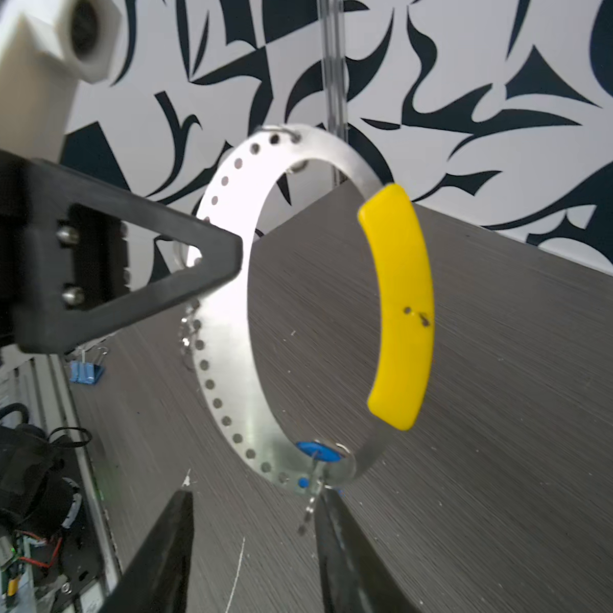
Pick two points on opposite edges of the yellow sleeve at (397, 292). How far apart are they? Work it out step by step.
True size ≈ 8.3 cm
Edge pixels: (392, 184), (405, 430)
Size in pixels = √((405 - 392)² + (430 - 184)²) = 246 px
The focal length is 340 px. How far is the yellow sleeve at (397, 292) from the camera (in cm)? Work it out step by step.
Depth = focal length · true size / size in pixels = 340 · 8.3 / 246 = 11.5 cm
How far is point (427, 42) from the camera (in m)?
0.554
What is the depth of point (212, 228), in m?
0.132
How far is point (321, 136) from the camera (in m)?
0.126
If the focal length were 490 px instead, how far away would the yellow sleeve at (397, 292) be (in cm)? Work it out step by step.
Depth = focal length · true size / size in pixels = 490 · 8.3 / 246 = 16.5 cm
